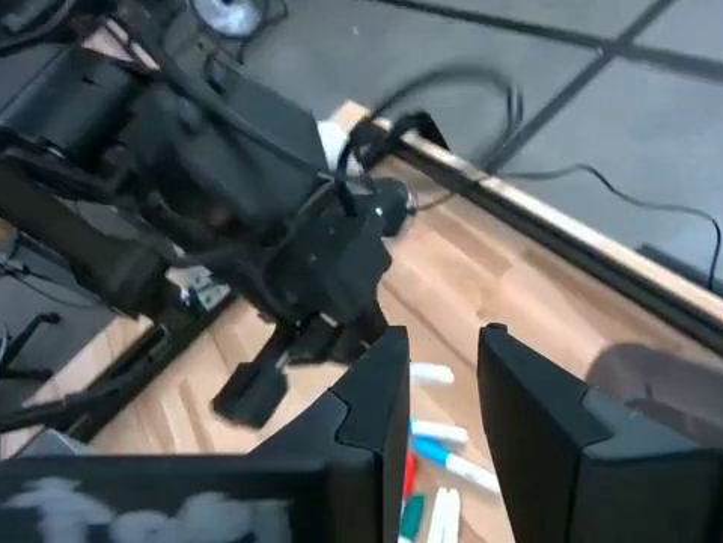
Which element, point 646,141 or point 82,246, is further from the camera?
point 646,141

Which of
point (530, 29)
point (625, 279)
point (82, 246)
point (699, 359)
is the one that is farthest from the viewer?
point (530, 29)

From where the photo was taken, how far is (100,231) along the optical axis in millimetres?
569

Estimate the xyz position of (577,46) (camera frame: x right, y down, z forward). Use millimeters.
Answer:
(864, -900, 1881)

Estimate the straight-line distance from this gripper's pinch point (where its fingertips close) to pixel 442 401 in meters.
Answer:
0.364

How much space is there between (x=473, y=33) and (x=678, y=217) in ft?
4.773

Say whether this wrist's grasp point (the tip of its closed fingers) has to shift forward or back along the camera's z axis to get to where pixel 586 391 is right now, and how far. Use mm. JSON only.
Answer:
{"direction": "back", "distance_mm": 35}

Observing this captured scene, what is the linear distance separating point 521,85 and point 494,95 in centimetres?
11.4

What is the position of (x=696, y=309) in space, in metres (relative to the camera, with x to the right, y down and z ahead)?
(0.264, 0.030, 0.364)

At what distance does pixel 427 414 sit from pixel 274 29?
374.3cm

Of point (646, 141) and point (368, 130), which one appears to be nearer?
point (368, 130)

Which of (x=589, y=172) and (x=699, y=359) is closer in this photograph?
(x=699, y=359)

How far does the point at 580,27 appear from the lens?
192.7cm

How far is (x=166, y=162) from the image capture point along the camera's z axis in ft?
0.756

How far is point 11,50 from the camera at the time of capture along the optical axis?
281 mm

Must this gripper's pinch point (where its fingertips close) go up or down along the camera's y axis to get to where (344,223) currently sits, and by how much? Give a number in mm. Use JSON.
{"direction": "up", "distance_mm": 45}

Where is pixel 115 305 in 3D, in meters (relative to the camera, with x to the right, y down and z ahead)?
(-0.291, 0.040, 0.610)

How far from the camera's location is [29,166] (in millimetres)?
262

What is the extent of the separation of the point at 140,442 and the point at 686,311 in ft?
2.043

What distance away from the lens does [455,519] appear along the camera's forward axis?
387mm

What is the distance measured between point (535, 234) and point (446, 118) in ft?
5.548

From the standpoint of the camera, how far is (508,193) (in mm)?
528

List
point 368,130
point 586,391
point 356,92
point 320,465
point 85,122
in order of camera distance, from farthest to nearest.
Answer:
point 356,92 → point 368,130 → point 85,122 → point 586,391 → point 320,465

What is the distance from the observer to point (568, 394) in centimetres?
7.2

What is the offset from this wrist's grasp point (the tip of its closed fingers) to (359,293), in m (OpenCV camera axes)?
(-0.021, -0.005, 0.175)

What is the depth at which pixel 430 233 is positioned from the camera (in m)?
0.574

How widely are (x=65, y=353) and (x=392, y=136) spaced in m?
2.387
